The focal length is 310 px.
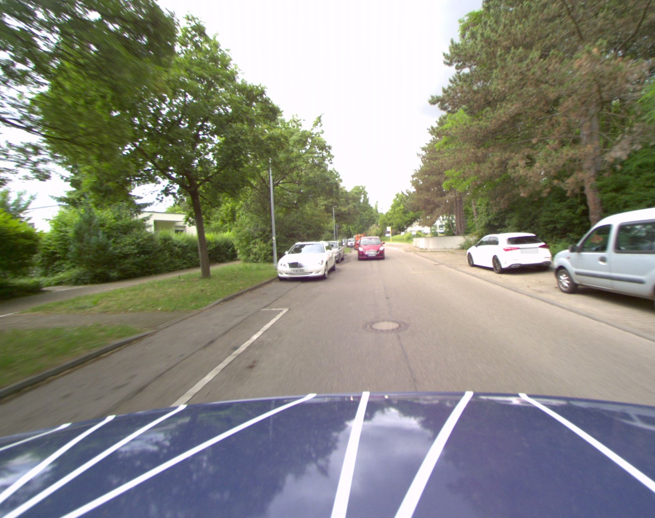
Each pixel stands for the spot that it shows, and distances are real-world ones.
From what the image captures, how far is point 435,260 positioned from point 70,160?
17.3 m

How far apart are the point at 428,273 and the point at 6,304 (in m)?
14.2

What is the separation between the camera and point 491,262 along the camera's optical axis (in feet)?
34.7

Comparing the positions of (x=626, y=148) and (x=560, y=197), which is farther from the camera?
(x=560, y=197)

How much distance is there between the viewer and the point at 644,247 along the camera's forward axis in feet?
15.1

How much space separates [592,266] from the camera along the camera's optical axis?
215 inches

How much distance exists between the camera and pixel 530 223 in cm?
1516

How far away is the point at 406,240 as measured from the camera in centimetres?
5547

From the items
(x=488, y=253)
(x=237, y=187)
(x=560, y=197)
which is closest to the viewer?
(x=488, y=253)

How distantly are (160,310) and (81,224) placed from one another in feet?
27.3

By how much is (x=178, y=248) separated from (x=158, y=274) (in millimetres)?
2735

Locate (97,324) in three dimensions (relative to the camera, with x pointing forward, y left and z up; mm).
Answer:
(7362, 4811, -1367)

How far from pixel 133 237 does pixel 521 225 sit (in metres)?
19.9

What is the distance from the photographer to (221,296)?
9.28m

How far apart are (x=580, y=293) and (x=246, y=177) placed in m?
11.4

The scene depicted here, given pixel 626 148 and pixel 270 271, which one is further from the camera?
pixel 270 271

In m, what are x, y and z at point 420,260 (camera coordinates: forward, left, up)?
(19.91, -6.38, -0.10)

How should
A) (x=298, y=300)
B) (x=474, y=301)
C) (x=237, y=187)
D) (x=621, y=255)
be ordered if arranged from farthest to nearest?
(x=237, y=187)
(x=298, y=300)
(x=474, y=301)
(x=621, y=255)

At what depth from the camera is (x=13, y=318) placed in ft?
28.0

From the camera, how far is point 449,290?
9066 mm

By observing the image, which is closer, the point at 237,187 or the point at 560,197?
the point at 237,187

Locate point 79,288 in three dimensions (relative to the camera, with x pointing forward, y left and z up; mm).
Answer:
(13540, 9551, -1080)

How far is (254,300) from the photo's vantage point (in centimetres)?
903
